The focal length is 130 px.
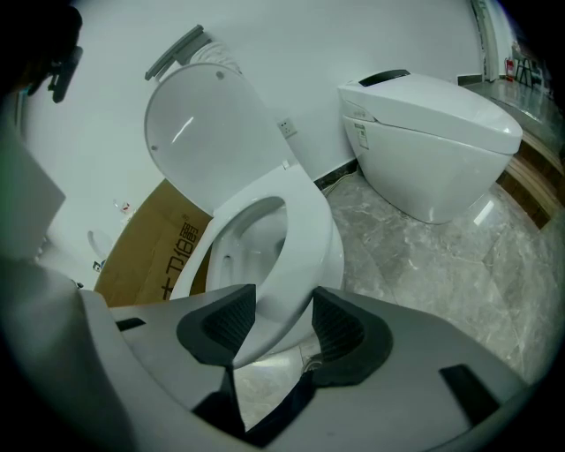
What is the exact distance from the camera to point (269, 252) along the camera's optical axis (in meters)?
0.490

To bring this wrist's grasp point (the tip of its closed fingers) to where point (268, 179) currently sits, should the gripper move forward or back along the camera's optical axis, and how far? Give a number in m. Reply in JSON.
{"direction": "forward", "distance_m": 0.255}

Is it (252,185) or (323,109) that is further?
(323,109)

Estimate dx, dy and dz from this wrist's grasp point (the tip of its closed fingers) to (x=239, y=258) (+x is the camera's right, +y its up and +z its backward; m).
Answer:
(-0.141, -0.069, -0.320)

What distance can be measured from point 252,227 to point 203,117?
36.7 cm

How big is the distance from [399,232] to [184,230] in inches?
37.03

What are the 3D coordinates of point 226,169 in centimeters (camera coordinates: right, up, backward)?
(-16.8, 15.2, -36.1)

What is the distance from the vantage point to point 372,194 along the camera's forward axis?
2.120 feet

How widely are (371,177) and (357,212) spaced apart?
0.197 meters

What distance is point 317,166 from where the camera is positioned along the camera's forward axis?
2.457 feet

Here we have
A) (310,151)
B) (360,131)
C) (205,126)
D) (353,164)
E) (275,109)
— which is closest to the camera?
(205,126)

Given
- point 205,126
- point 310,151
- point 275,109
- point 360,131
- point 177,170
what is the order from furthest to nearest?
point 310,151
point 275,109
point 360,131
point 177,170
point 205,126

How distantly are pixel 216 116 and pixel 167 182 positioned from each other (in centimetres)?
46.9

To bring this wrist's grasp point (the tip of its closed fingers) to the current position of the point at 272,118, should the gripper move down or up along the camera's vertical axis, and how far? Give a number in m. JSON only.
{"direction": "up", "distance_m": 0.308}

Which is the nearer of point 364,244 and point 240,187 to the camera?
point 240,187

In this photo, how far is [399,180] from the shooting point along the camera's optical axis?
0.396m

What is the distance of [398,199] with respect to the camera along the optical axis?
0.474m

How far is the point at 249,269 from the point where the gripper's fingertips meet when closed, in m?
0.344

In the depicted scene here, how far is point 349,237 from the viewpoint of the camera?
602 mm

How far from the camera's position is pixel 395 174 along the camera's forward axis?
1.296ft

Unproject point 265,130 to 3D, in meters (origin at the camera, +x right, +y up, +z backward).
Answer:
(-0.047, 0.234, -0.301)

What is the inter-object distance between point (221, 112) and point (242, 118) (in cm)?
5.7

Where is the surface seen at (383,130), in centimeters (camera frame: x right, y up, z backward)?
(30.7, 28.2, -30.5)

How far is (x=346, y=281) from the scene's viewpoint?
49.8 cm

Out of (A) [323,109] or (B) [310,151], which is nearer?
(A) [323,109]

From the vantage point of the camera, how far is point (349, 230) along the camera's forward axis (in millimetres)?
618

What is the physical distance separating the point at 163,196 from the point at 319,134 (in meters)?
0.806
